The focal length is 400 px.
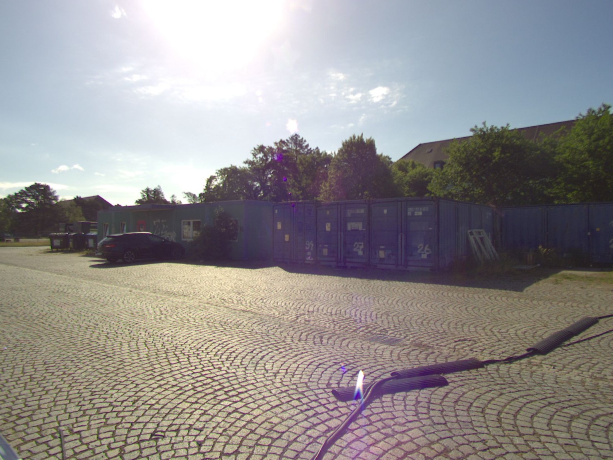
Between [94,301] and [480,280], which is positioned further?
[480,280]

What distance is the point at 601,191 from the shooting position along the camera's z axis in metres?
27.2

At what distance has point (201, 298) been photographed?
10.1 m

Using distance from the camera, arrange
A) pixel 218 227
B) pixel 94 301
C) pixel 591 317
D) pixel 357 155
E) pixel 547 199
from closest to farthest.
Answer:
pixel 591 317 < pixel 94 301 < pixel 218 227 < pixel 547 199 < pixel 357 155

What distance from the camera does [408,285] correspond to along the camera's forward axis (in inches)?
463

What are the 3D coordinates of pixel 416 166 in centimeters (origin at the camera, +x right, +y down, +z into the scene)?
(1751, -979, 6397)

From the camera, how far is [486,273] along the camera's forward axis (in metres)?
13.4

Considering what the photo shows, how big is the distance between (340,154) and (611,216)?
3237 cm

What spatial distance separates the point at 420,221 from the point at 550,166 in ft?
62.9

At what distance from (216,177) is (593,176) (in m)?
39.2

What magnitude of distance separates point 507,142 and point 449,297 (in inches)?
938

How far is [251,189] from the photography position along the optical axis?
2072 inches

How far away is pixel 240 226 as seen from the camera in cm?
1996

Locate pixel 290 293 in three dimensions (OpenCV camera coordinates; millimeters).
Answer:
(-424, 1609, 10471)

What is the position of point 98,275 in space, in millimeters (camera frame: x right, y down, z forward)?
(-8463, 1784, 16077)

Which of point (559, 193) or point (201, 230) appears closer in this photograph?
point (201, 230)

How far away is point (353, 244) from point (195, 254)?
30.3ft

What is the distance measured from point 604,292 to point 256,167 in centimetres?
4604

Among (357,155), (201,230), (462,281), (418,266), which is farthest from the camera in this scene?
(357,155)

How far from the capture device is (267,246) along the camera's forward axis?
68.7ft

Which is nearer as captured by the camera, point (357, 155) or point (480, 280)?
point (480, 280)

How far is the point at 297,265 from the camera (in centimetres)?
1706

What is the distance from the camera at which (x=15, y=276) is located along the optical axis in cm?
1551
